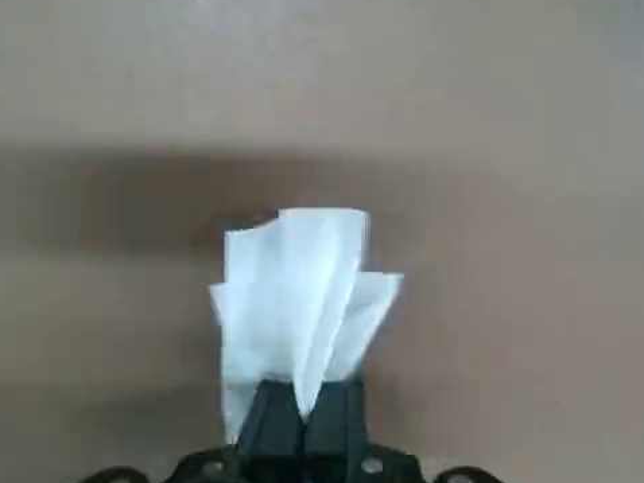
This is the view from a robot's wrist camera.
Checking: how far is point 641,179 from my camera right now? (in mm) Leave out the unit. 174
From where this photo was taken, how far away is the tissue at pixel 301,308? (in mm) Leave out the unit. 146
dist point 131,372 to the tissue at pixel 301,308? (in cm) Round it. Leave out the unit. 6
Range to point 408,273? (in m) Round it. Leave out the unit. 0.17
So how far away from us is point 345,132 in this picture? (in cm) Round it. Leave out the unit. 16
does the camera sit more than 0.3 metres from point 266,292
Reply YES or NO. NO
